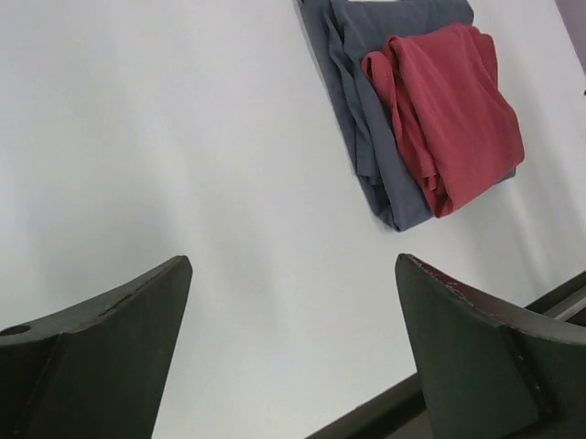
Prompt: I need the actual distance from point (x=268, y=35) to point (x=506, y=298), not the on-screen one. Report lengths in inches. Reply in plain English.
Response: I get 15.0 inches.

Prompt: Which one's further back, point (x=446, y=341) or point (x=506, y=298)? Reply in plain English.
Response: Point (x=506, y=298) is more distant.

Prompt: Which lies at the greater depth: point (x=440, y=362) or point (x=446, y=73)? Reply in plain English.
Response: That would be point (x=446, y=73).

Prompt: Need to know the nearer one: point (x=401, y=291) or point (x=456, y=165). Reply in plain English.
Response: Pretty sure it's point (x=401, y=291).

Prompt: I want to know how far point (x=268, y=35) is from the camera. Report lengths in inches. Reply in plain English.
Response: Point (x=268, y=35) sits about 13.6 inches away.

